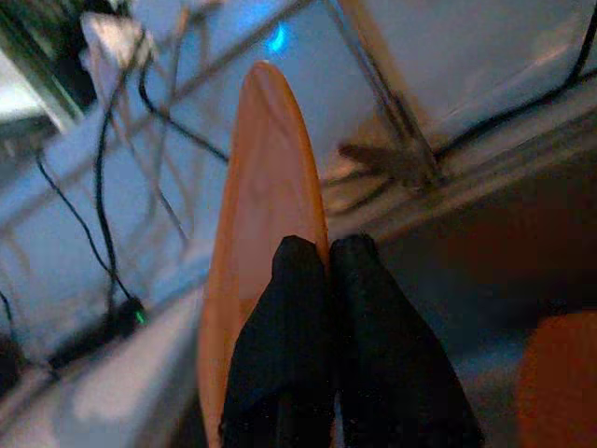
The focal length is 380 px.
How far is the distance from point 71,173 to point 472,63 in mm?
452

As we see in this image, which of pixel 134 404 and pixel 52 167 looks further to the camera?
pixel 52 167

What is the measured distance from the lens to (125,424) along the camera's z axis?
0.992 ft

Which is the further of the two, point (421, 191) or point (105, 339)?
point (105, 339)

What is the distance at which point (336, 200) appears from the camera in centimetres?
41.1

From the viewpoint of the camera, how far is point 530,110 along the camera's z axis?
345 mm

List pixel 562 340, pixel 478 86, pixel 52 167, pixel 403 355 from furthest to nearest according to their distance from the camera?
pixel 52 167, pixel 478 86, pixel 562 340, pixel 403 355

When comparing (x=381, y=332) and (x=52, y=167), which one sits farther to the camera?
(x=52, y=167)

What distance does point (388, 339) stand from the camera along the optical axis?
0.062m

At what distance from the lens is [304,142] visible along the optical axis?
11.4 cm

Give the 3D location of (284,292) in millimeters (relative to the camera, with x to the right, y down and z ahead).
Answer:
(-3, 14, 70)

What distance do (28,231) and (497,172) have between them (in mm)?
556

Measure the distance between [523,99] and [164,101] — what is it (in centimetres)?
35.3

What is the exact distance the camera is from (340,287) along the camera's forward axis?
0.079 m

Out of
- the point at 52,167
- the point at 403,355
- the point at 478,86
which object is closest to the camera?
the point at 403,355

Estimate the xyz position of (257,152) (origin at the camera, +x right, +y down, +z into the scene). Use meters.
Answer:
(-0.021, -0.034, 0.193)

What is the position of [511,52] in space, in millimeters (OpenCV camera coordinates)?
(200, -155, 345)

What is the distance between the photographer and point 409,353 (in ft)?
0.197

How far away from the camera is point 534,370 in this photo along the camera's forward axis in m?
0.303

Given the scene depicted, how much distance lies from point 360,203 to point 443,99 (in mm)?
133

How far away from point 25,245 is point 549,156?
2.005 ft

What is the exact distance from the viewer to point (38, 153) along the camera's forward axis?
0.428 metres

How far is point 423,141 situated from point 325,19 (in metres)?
0.149
